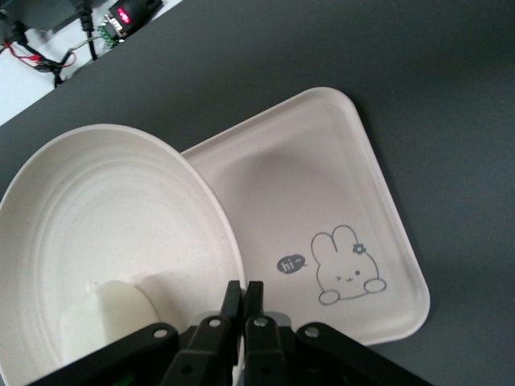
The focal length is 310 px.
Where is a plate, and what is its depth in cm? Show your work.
Position in the image: (294, 174)
Edges: (260, 114), (375, 343)
Span in the image = √((375 - 260)² + (343 - 114)²) = 256 px
True span ≈ 22.4 cm
Depth = focal length × true span / span in the image = 310 × 22.4 / 256 = 27.1 cm
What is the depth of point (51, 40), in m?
0.410
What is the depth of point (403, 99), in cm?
25.7
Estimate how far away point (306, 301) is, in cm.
28.0
